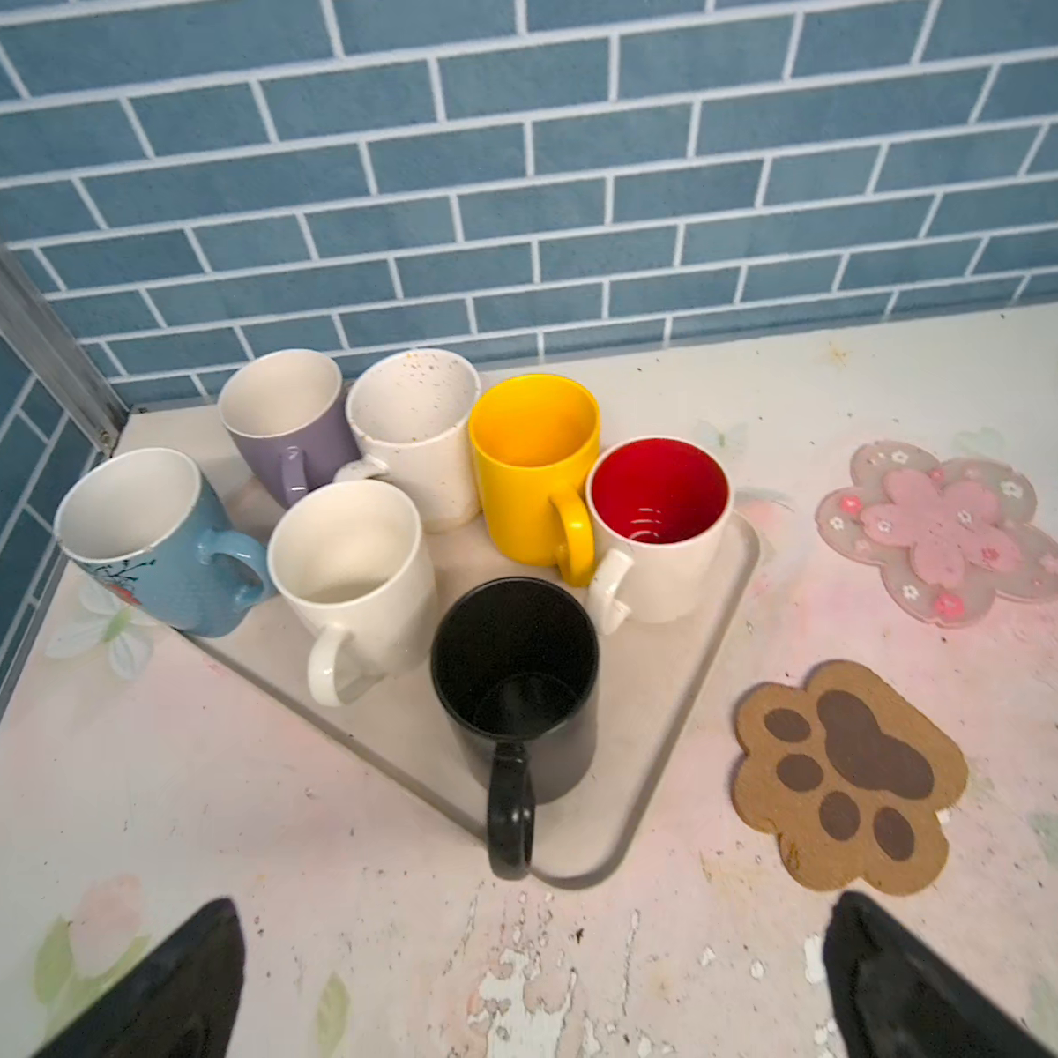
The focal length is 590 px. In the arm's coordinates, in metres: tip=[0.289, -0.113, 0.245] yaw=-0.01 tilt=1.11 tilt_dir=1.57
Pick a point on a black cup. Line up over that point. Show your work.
Black cup: at (514, 659)
Spot straight below the gripper: (550, 990)
Offset right in the image ≈ -0.018 m
Offset up in the image ≈ 0.153 m
Image right, in the arm's axes = (cos(yaw), sin(yaw)) = (cos(-0.01), sin(-0.01)) = (1.000, -0.010)
Image up, in the arm's axes = (-sin(yaw), cos(yaw)) = (0.010, 1.000)
Move = offset right × image right + offset up × image up = -0.018 × (1.000, -0.010) + 0.153 × (0.010, 1.000) = (-0.016, 0.153) m
Target = tip + move = (0.289, -0.113) + (-0.016, 0.153) = (0.273, 0.040) m
Length of the move = √((-0.016)² + 0.153²) = 0.154 m
Lined up already (within 0.02 m)? 0.154 ≥ 0.02, so no
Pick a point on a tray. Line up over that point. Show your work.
Tray: at (655, 659)
Spot straight below the gripper: (550, 990)
Offset right in the image ≈ 0.070 m
Offset up in the image ≈ 0.163 m
Image right, in the arm's axes = (cos(yaw), sin(yaw)) = (cos(-0.01), sin(-0.01)) = (1.000, -0.010)
Image up, in the arm's axes = (-sin(yaw), cos(yaw)) = (0.010, 1.000)
Move = offset right × image right + offset up × image up = 0.070 × (1.000, -0.010) + 0.163 × (0.010, 1.000) = (0.072, 0.162) m
Target = tip + move = (0.289, -0.113) + (0.072, 0.162) = (0.361, 0.049) m
Length of the move = √(0.072² + 0.162²) = 0.177 m
Lined up already (within 0.02 m)? 0.177 ≥ 0.02, so no
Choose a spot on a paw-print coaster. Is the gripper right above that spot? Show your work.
Paw-print coaster: at (849, 777)
Spot straight below the gripper: (550, 990)
Offset right in the image ≈ 0.170 m
Offset up in the image ≈ 0.091 m
Image right, in the arm's axes = (cos(yaw), sin(yaw)) = (cos(-0.01), sin(-0.01)) = (1.000, -0.010)
Image up, in the arm's axes = (-sin(yaw), cos(yaw)) = (0.010, 1.000)
Move = offset right × image right + offset up × image up = 0.170 × (1.000, -0.010) + 0.091 × (0.010, 1.000) = (0.171, 0.089) m
Target = tip + move = (0.289, -0.113) + (0.171, 0.089) = (0.460, -0.024) m
Length of the move = √(0.171² + 0.089²) = 0.193 m
Lined up (within 0.02 m)? 0.193 ≥ 0.02, so no
